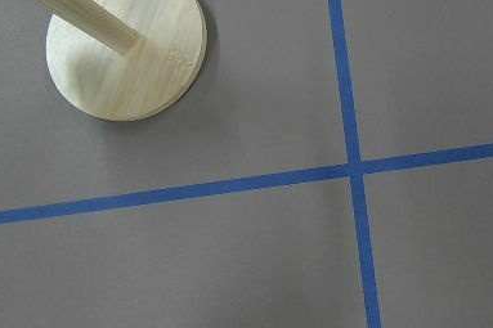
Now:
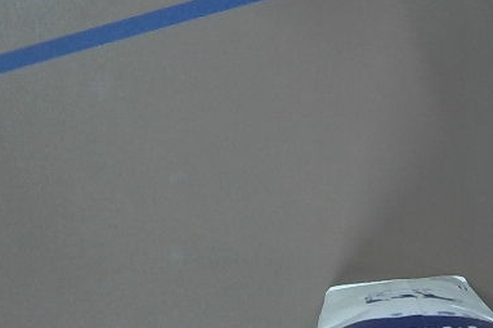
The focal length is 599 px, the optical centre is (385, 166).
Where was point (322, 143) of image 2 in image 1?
[143, 316]
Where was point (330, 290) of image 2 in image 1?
out of view
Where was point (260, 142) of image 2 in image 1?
[102, 307]
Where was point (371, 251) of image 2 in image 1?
out of view
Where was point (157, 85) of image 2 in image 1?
[44, 256]
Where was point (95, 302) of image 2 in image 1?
out of view
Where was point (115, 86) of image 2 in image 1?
[17, 252]
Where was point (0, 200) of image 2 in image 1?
out of view
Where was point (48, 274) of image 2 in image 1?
out of view
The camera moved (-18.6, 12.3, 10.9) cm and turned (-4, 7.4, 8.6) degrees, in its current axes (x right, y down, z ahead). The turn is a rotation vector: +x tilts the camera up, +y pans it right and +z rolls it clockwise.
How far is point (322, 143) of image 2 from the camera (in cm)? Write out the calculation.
Match in image 1: (143, 316)
Lens distortion: small
Corrected for the turn = (143, 316) rotated by (4, -7.4, -8.6) degrees = (77, 322)
Parallax in x = 77 - 322 = -245 px
Pixels from centre = 77 - 385 = -308 px
Depth = (focal length × move right - pixels from centre × move ahead) / parallax = (599 × (-18.6) - (-308) × 10.9) / (-245) = (-11141.4 - (-3357.2)) / (-245) = -7784.2 / (-245) = 31.8 cm
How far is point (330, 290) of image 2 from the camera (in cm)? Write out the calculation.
Match in image 1: out of view, so can't triangulate
Depth ≈ 31.0 cm
